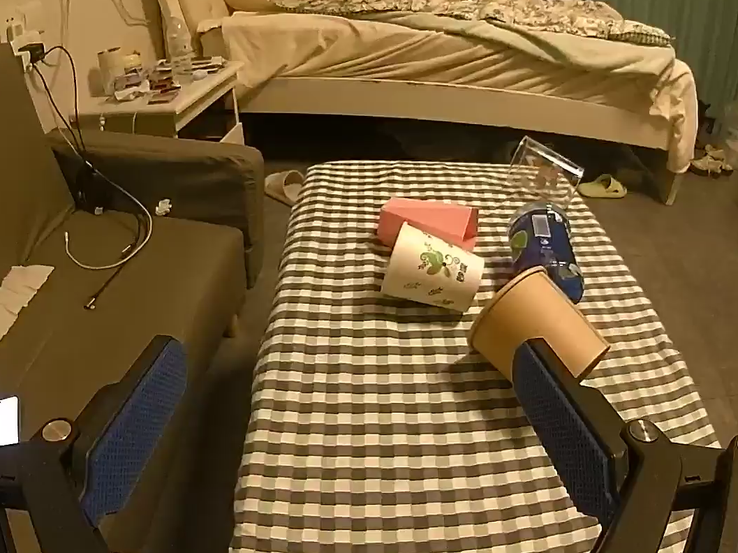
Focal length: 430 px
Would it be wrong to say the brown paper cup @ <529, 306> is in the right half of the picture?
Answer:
no
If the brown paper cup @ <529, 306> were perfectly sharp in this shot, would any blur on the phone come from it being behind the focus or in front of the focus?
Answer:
behind the focus
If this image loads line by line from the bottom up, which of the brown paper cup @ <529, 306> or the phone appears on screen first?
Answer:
the phone
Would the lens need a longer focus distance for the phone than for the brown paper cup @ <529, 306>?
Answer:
yes
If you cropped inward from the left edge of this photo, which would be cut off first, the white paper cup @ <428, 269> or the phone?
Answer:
the phone
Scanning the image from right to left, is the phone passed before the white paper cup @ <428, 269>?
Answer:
no
